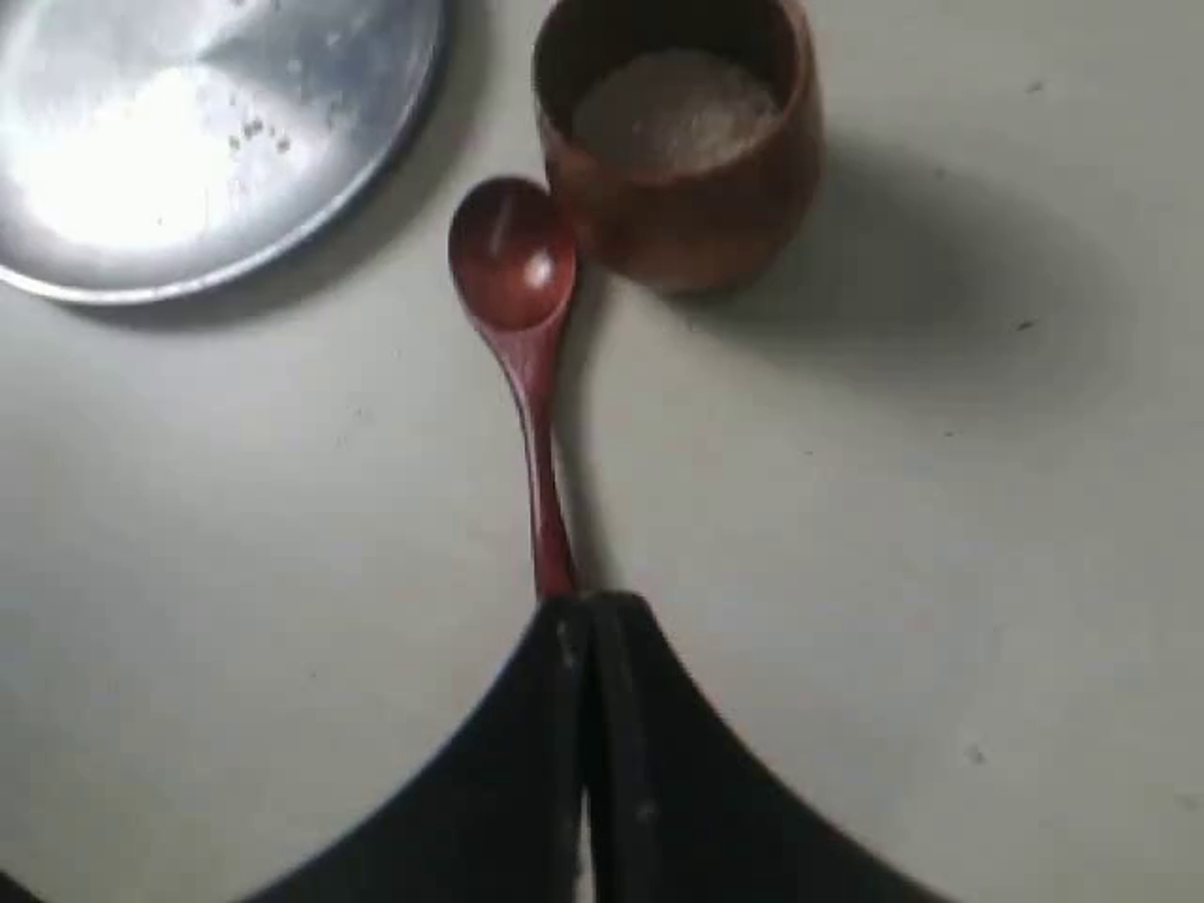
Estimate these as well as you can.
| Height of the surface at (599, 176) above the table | 7.3 centimetres |
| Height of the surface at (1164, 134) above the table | 0.0 centimetres |
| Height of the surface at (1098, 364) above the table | 0.0 centimetres |
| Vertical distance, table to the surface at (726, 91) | 3.9 centimetres |
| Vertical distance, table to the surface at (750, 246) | 4.1 centimetres |
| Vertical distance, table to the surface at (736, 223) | 5.3 centimetres |
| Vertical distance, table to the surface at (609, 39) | 5.0 centimetres |
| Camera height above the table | 26.2 centimetres |
